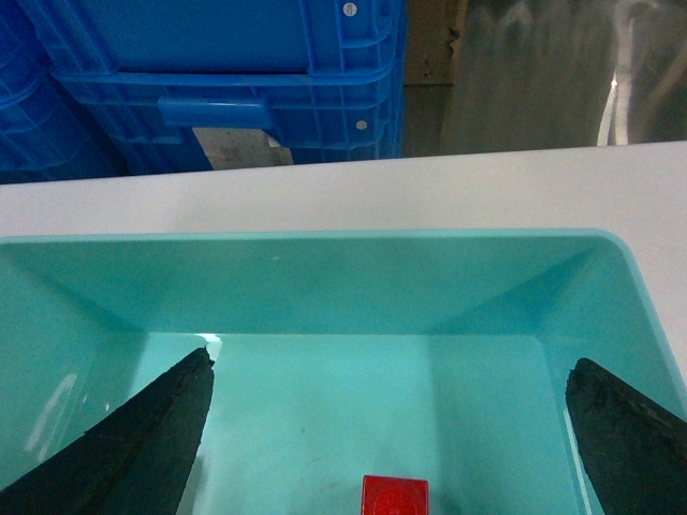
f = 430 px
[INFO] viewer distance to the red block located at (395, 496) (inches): 7
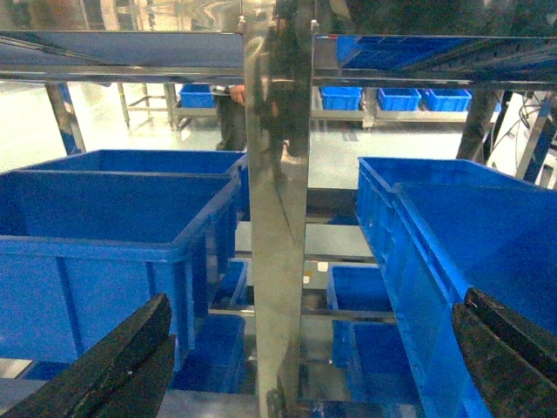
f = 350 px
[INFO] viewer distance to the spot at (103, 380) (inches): 3
